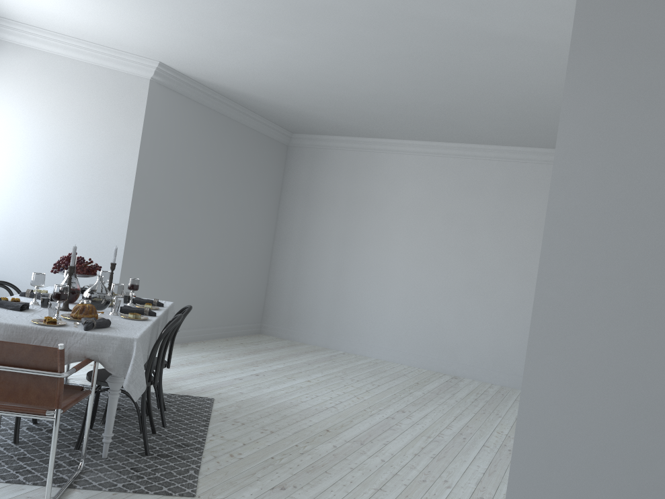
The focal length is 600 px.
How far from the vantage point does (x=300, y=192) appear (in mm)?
9815

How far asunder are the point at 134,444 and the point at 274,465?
0.96 m

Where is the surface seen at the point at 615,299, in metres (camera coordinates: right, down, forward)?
(0.92, 0.16, 1.93)

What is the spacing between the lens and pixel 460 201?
8.75 metres

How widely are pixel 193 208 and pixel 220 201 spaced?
1.93ft

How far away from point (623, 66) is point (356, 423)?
4093mm

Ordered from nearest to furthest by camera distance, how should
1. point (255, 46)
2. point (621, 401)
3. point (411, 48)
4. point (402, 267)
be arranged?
point (621, 401) → point (411, 48) → point (255, 46) → point (402, 267)

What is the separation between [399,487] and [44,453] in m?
2.25

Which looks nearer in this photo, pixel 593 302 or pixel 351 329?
pixel 593 302

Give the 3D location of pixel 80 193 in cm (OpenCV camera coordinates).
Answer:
(-278, -62, 659)

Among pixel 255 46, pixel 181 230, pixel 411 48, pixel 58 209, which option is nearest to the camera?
pixel 411 48

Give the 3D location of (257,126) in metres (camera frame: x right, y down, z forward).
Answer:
(-1.13, -1.85, 8.92)

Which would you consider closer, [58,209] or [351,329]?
[58,209]

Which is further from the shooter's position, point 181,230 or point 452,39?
point 181,230

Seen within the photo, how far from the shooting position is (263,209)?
9.53m

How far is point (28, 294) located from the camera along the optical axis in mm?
4306

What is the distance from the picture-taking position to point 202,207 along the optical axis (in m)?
8.06

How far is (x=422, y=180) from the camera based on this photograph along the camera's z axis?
900 centimetres

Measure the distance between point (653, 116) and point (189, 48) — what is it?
5161 mm

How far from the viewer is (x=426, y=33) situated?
15.8 feet

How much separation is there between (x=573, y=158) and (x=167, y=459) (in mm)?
3114

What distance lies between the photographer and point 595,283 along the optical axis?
1.96 metres

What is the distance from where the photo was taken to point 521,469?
6.59 ft
